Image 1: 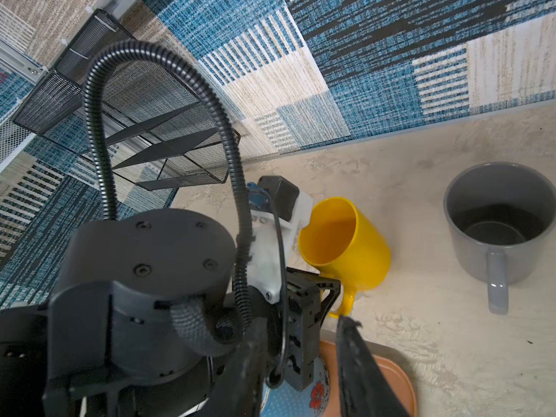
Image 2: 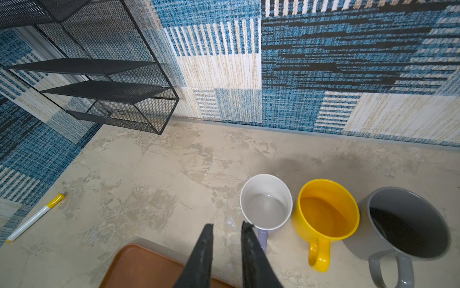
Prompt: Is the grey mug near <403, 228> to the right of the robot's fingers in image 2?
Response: yes

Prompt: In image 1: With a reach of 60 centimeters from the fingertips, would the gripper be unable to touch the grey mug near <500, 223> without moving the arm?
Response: no

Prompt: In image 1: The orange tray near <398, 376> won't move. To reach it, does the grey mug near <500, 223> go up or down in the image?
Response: down

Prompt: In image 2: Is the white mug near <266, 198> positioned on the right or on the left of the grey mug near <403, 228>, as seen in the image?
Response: left

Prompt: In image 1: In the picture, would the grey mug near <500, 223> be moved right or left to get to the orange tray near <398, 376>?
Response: left

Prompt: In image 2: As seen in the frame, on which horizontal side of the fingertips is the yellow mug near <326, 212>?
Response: right

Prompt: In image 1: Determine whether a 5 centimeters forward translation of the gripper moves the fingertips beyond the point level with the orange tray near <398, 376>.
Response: no

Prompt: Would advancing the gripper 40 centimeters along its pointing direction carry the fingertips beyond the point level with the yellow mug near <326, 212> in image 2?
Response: yes

